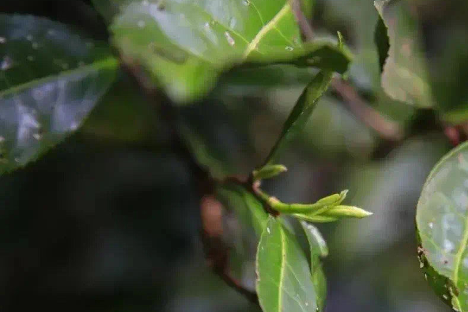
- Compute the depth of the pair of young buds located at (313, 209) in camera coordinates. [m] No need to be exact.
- 0.23 m, roughly.
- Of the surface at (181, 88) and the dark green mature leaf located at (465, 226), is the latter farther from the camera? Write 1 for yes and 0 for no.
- 0
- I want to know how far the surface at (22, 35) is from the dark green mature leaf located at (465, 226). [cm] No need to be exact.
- Around 12 cm.
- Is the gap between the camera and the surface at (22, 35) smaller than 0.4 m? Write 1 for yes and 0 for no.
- 1
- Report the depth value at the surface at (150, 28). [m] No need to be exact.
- Roughly 0.21 m.
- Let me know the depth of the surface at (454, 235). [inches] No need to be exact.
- The surface at (454, 235) sits about 9 in away.
